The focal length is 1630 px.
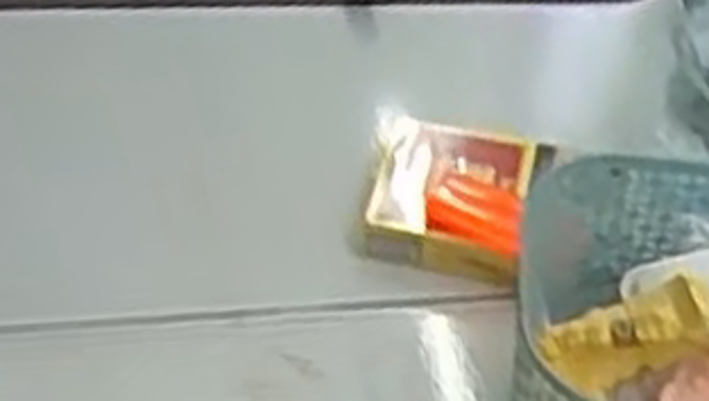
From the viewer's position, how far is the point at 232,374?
1.896ft

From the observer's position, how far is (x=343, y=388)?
1.879 ft

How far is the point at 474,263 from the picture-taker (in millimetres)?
608

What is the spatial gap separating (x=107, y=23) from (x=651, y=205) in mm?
284

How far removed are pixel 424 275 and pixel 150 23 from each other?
196mm

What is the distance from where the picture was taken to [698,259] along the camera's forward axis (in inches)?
21.20

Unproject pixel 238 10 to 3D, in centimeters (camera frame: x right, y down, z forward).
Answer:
(-5.2, -8.6, 73.5)

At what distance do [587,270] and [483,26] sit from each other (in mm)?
219

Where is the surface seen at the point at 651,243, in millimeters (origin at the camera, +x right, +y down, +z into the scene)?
(102, 15, 559)

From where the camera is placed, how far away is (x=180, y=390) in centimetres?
57.9

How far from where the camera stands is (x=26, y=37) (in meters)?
0.72

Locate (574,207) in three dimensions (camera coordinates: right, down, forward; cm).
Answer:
(7.6, 0.2, 56.1)

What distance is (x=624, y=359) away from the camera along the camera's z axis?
52.0cm

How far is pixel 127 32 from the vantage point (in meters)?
0.73

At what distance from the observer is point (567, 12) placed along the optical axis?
76.0cm
